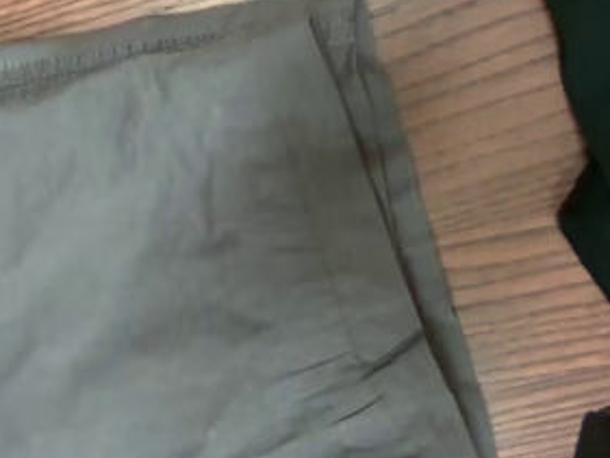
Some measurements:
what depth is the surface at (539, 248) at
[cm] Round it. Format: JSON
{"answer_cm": 31}
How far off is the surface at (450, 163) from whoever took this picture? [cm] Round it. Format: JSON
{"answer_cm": 30}
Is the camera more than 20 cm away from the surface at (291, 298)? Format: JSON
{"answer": true}
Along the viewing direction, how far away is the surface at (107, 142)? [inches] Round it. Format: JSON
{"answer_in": 12}
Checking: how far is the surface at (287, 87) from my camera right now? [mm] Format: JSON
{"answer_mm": 290}
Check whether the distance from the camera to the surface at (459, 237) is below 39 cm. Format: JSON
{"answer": true}
